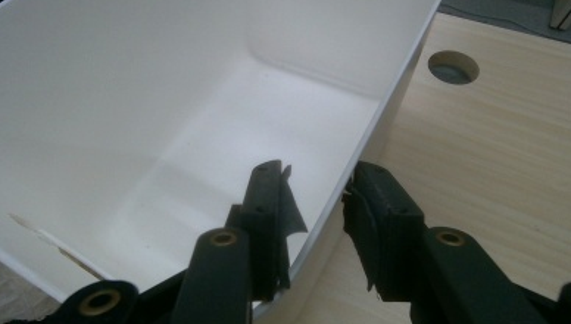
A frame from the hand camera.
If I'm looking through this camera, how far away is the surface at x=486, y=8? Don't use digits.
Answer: One hundred forty-three centimetres
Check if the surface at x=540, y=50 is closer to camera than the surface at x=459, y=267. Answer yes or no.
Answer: No
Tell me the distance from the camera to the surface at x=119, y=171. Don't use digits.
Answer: Twenty-six centimetres
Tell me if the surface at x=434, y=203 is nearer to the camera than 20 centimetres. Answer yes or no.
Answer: No
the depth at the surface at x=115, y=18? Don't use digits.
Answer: Twenty-two centimetres
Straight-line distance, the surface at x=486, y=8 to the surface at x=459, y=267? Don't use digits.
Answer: One hundred seventy-seven centimetres
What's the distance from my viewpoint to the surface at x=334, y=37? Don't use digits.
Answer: Twenty-eight centimetres
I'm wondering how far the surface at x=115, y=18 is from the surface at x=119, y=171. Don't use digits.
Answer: Eleven centimetres
